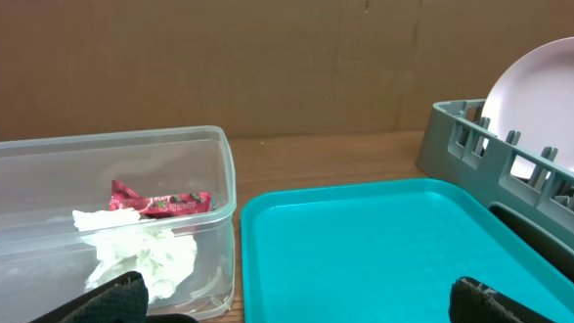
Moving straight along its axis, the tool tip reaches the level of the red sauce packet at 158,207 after 22.3 cm.
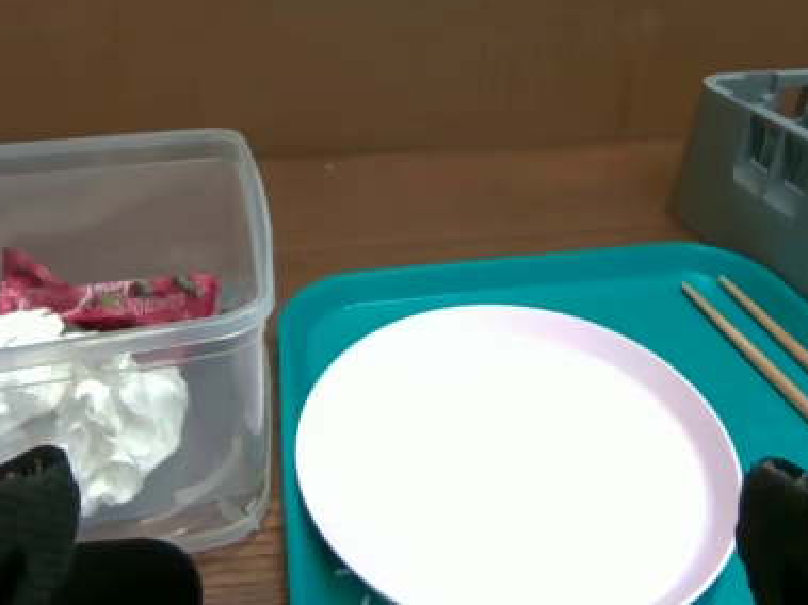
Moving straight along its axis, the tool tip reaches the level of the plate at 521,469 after 15.7 cm.
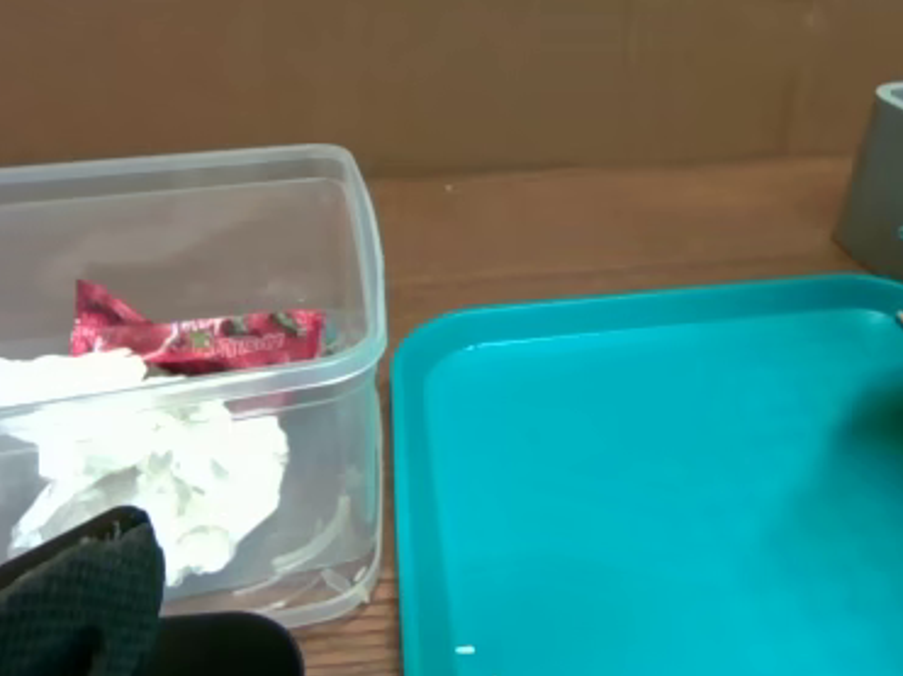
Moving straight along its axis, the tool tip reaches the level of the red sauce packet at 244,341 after 21.9 cm.
